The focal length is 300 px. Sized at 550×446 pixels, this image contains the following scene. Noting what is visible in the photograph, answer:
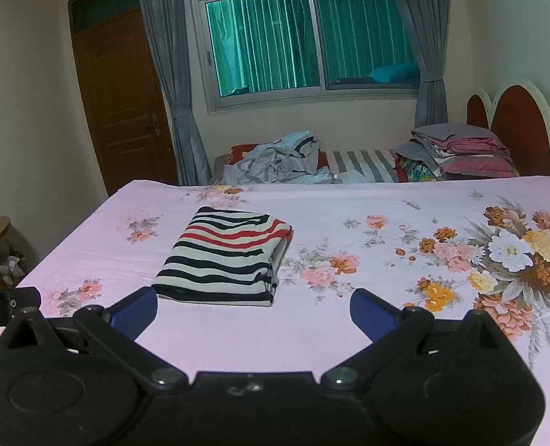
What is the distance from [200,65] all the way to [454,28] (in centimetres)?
193.7

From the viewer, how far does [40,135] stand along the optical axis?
1610 mm

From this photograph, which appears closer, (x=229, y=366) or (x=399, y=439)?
(x=399, y=439)

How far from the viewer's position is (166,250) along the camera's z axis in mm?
638

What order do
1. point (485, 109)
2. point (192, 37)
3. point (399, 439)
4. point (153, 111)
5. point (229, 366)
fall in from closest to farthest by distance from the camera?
point (399, 439) → point (229, 366) → point (485, 109) → point (192, 37) → point (153, 111)

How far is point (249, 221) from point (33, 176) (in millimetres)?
1917

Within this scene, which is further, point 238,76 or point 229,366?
point 238,76

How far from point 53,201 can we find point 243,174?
153.1 centimetres

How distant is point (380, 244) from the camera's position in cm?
58.3

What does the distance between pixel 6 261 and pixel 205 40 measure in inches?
78.89

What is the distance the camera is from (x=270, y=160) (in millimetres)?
1611

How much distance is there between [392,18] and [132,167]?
7.774 feet

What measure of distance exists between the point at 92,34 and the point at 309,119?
6.290 ft

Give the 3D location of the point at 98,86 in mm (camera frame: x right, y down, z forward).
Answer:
(-1418, -1117, 1908)

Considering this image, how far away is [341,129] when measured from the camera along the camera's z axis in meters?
2.019

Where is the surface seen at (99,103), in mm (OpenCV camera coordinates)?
(-1430, -995, 1978)

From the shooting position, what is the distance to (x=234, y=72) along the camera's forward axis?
78.40 inches

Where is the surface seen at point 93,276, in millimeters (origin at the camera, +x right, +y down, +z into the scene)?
(-399, 120, 559)

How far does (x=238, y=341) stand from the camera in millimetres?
412

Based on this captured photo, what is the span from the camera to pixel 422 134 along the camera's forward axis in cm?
143.7

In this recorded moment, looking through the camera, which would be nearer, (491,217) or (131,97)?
(491,217)

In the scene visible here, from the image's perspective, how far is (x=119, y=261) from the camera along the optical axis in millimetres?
602

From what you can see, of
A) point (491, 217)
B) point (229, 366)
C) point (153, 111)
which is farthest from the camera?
point (153, 111)
